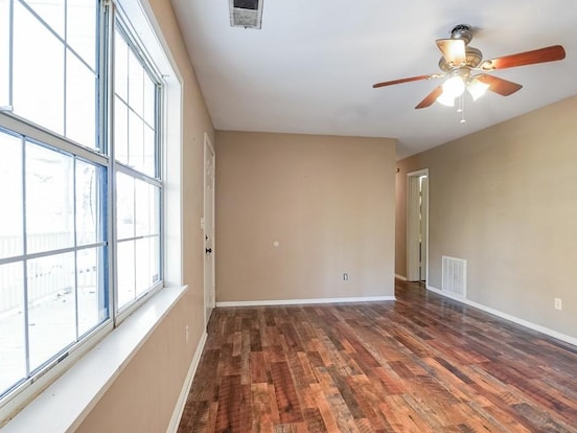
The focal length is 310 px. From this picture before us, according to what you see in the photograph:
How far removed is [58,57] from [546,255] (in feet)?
14.2

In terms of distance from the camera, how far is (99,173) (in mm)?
1203

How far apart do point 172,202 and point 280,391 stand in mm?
1542

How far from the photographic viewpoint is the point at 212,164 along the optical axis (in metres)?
4.08

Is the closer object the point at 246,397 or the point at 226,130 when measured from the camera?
the point at 246,397

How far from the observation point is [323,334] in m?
3.36

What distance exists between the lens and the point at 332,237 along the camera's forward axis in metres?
4.65

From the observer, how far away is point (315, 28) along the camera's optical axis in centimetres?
198

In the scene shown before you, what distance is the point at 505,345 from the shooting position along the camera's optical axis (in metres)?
2.97

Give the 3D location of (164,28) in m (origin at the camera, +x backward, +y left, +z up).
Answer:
(-1.65, 0.65, 0.99)

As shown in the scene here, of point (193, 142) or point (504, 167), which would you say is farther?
point (504, 167)

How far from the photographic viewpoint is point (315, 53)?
2.28 m

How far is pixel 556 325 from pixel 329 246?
9.11 ft

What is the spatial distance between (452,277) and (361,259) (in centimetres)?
147

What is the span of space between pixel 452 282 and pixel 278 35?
435cm

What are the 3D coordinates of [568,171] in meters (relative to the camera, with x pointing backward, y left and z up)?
(-3.05, -2.90, 0.47)

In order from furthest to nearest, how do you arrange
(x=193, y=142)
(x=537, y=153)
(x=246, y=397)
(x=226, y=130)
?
(x=226, y=130)
(x=537, y=153)
(x=193, y=142)
(x=246, y=397)

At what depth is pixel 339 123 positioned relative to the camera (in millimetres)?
4024

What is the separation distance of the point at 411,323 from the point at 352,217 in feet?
5.65

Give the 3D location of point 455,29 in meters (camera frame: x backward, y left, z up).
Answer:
(-1.90, -1.06, 1.19)

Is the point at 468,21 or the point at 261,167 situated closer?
the point at 468,21

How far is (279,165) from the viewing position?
456 cm

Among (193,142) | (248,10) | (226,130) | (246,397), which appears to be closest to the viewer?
(248,10)
